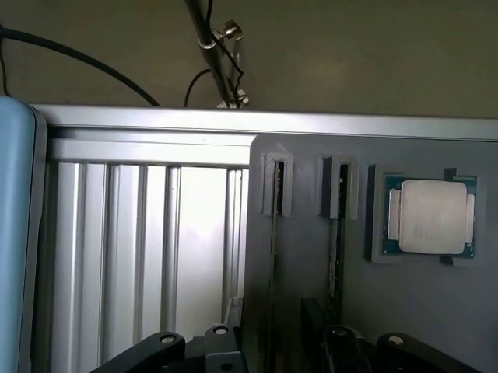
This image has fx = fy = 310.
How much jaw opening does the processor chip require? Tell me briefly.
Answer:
Around 0.050 m, I'd say.
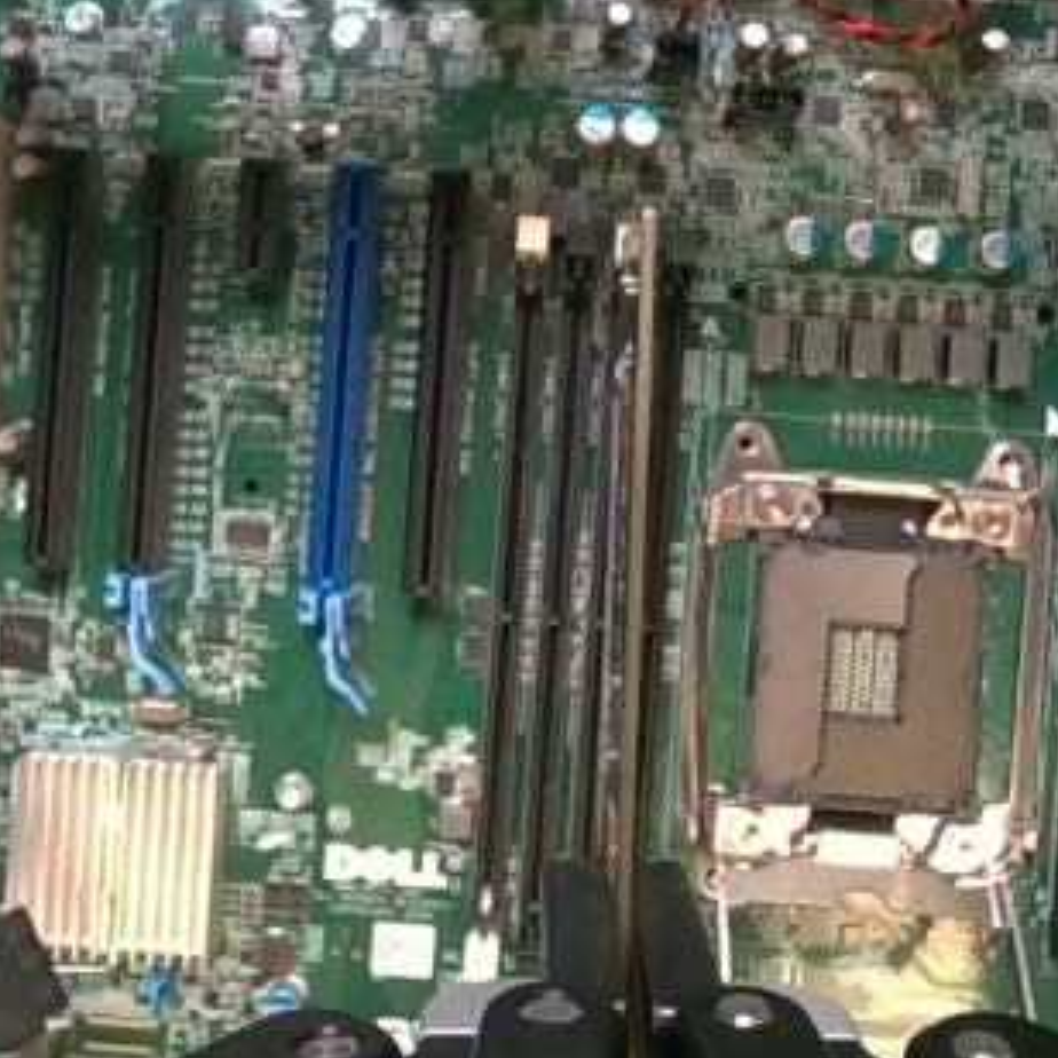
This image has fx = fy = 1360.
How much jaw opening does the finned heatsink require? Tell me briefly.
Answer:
Around 0.045 m, I'd say.
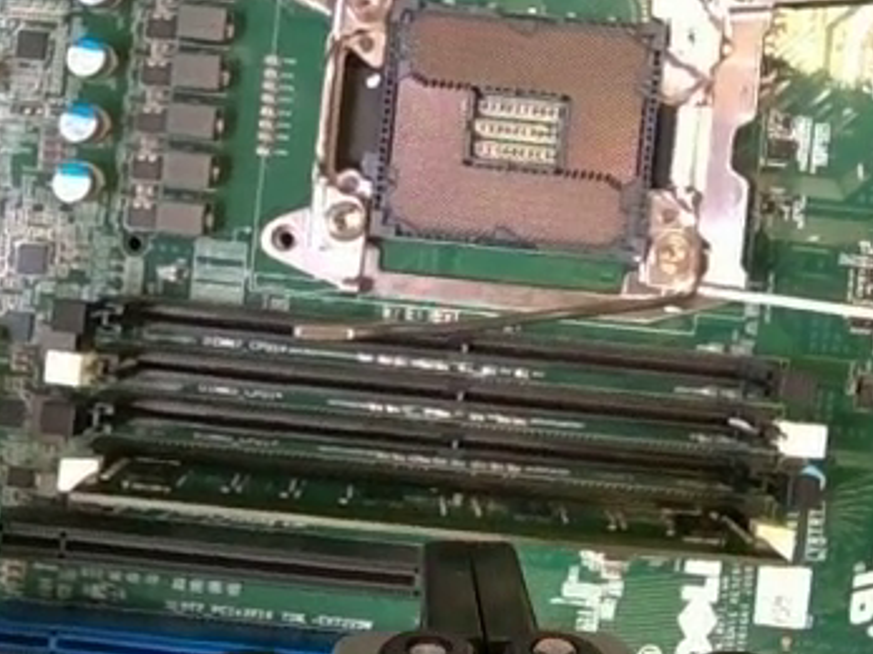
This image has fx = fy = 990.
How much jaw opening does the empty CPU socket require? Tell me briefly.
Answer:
Around 0.057 m, I'd say.
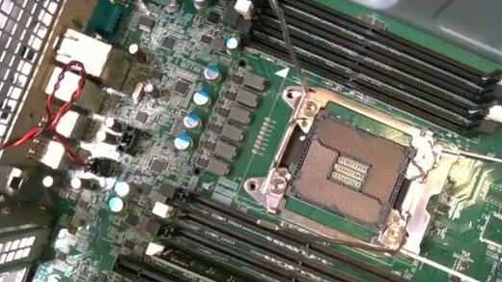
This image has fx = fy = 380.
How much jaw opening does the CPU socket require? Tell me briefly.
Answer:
Around 0.058 m, I'd say.
